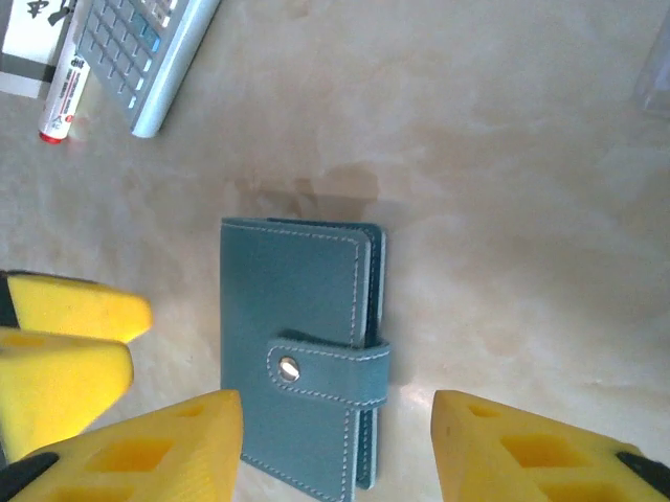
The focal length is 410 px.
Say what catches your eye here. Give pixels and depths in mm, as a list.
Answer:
- wallet (298, 345): 153 mm
- red-capped marker (63, 94): 256 mm

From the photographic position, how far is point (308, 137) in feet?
0.55

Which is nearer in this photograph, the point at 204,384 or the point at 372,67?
the point at 372,67

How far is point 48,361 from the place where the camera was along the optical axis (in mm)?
111

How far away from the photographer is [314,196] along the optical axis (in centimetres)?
16.8

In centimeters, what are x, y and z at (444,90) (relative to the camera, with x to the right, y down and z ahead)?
(3.6, -5.4, 13.5)

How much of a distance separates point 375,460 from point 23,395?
116 millimetres

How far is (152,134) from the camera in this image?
217 mm

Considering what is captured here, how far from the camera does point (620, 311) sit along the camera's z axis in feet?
0.37

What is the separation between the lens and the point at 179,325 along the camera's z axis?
22.7 centimetres

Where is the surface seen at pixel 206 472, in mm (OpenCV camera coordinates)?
(-22, 37, 69)

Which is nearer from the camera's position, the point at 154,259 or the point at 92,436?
the point at 92,436

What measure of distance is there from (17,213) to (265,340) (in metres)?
0.31

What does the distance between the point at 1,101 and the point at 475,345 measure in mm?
417

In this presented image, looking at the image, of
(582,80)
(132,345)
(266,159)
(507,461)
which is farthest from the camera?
(132,345)

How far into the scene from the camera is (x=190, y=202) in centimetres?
21.3

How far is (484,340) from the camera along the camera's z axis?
0.440ft

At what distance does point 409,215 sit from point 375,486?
108 millimetres
